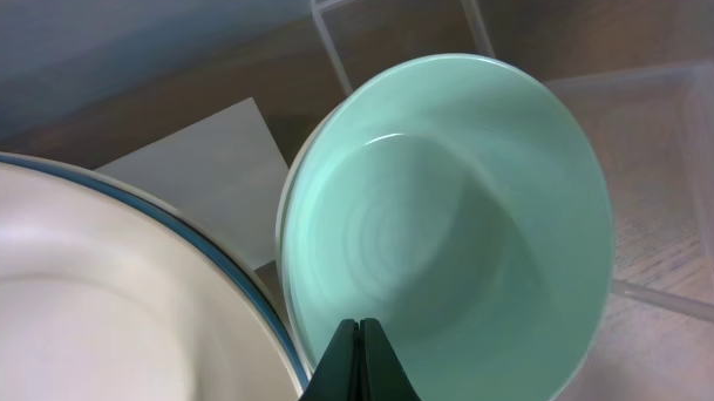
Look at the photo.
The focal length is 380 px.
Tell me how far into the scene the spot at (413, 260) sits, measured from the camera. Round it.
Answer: 16 cm
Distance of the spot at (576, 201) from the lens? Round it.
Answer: 14 cm
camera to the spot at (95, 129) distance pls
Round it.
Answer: 16 cm
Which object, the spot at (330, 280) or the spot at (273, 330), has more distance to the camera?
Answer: The spot at (330, 280)
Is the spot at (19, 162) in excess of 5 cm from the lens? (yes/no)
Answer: Yes
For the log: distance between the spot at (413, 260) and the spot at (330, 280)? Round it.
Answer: 4 cm
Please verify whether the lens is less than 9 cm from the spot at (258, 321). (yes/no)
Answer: No
